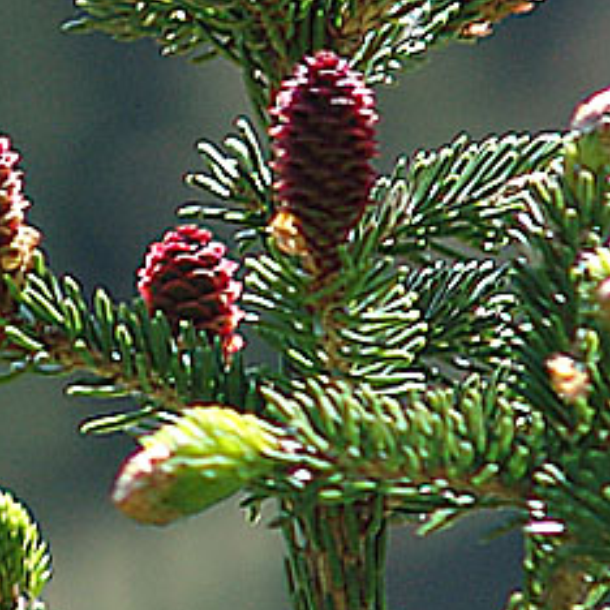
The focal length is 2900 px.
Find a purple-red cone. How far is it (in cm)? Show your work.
Position in the image: (321, 155)
Endpoints: (319, 277), (327, 50)
Apparent size = sqrt((327 - 319)^2 + (277 - 50)^2) = 227 px
True size ≈ 3.8 cm
Distance = focal length * true size / apparent size = 2900 * 3.8 / 227 = 48.5 cm
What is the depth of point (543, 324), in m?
0.482
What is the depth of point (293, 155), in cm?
48.3
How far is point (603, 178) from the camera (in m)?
0.499
